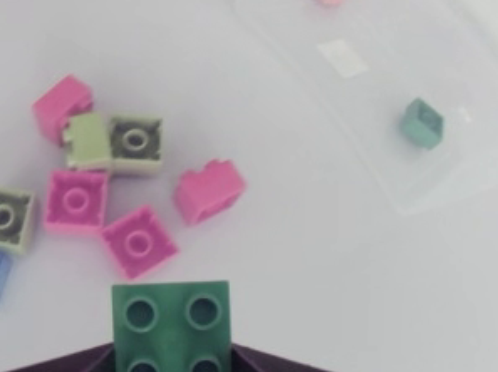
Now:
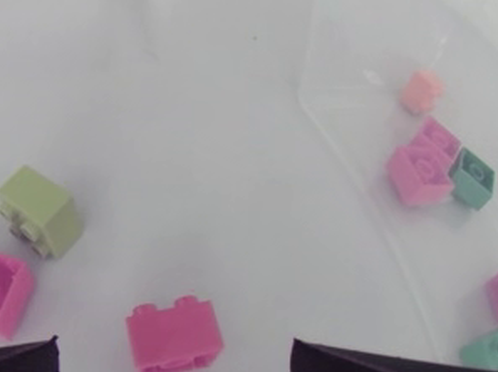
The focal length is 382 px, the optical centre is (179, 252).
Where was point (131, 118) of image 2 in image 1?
[113, 44]
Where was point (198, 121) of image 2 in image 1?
[166, 38]
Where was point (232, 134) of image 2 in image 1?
[194, 45]
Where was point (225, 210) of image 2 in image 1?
[207, 101]
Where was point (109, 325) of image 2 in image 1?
[155, 197]
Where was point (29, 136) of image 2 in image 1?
[34, 75]
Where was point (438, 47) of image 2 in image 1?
out of view
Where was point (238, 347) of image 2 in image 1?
[243, 192]
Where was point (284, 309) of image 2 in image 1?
[265, 162]
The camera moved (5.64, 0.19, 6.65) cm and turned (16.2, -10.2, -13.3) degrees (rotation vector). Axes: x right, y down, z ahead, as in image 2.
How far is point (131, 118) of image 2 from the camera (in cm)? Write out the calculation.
Match in image 1: (113, 44)
Lens distortion: too large to triangulate
Estimated depth ≈ 22.1 cm
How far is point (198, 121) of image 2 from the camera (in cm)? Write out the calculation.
Match in image 1: (166, 38)
Lens distortion: too large to triangulate
Estimated depth ≈ 22.4 cm
